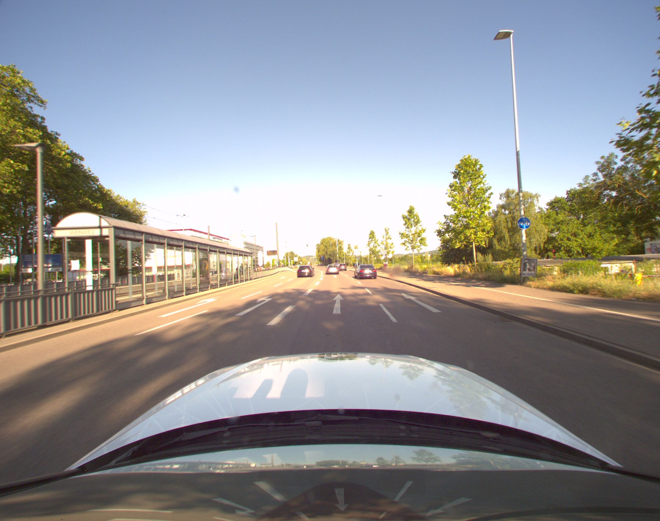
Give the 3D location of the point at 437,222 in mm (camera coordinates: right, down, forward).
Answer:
(7965, -2758, 19137)

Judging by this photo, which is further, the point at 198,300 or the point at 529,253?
the point at 529,253

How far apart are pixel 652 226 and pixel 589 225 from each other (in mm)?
25634

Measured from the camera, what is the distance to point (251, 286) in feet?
59.1

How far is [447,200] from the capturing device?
58.8 ft

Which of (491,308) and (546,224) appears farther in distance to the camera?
(546,224)

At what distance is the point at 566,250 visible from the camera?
50.0m

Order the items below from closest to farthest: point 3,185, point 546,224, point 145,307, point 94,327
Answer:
point 94,327 → point 145,307 → point 3,185 → point 546,224

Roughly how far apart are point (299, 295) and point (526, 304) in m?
8.82

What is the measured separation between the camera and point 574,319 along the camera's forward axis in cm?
541

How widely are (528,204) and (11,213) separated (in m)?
70.2

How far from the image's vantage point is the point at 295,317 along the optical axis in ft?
23.7

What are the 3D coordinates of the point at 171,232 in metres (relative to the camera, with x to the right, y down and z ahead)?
(-8.05, -1.29, 12.17)

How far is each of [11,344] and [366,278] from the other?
21113 millimetres

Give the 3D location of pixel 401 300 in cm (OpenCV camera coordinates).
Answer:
(267, 161, 983)

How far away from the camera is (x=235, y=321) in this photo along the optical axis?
6.82 m

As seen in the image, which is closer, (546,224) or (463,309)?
(463,309)

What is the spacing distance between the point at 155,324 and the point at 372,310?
20.5ft

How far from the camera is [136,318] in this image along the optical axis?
25.2 feet

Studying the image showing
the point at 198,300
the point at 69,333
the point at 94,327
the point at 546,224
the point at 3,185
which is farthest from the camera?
the point at 546,224

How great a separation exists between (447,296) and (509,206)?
48.2 metres

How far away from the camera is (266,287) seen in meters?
17.1

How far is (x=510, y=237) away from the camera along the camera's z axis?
47.5m
